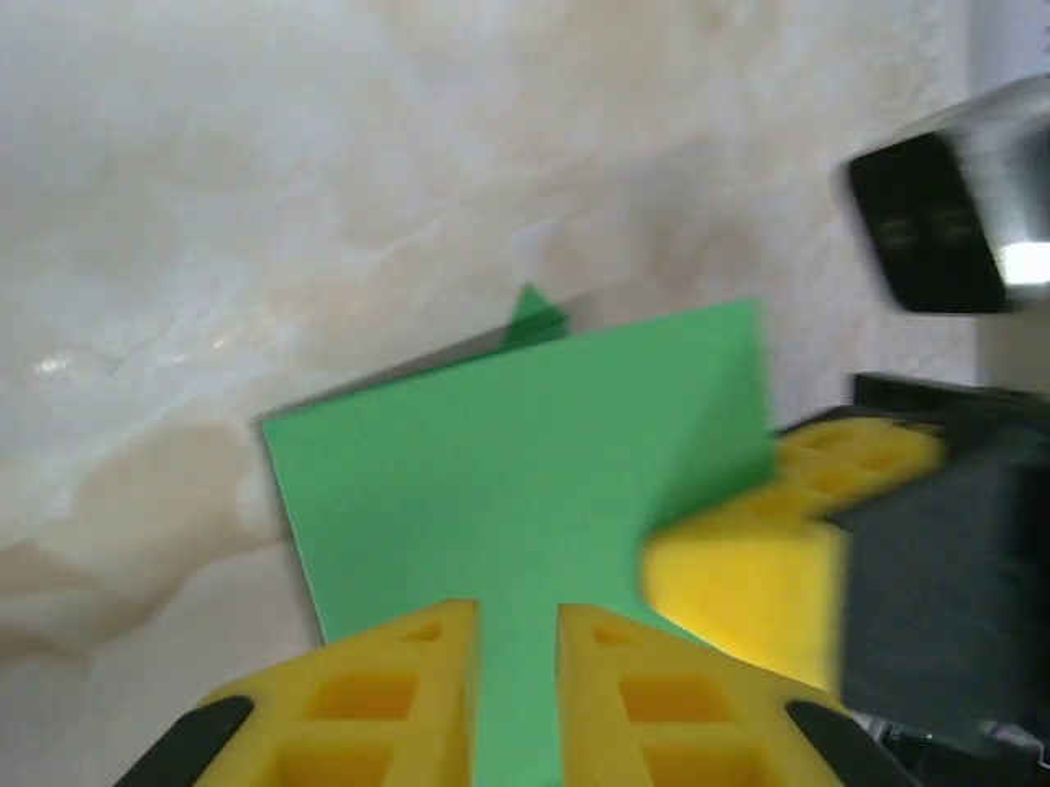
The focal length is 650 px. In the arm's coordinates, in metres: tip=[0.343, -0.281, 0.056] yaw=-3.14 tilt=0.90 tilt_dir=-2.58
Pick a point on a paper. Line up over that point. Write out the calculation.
Paper: at (525, 443)
Spot straight below the gripper: (392, 587)
Gap right in the picture ≈ 0.021 m
Gap up in the picture ≈ 0.026 m
Picture right, in the arm's axes = (cos(yaw), sin(yaw)) = (cos(-3.14), sin(-3.14)) = (-1.000, -0.002)
Picture up, in the arm's axes = (-sin(yaw), cos(yaw)) = (0.002, -1.000)
Move = gap right * picture right + gap up * picture up = 0.021 * (-1.000, -0.002) + 0.026 * (0.002, -1.000) = (-0.021, -0.026) m
Goal = tip + move = (0.343, -0.281) + (-0.021, -0.026) = (0.322, -0.307) m
Distance to move = sqrt((-0.021)^2 + (-0.026)^2) = 0.033 m
Lined up before moving (within 0.02 m)? 0.033 >= 0.02, so no
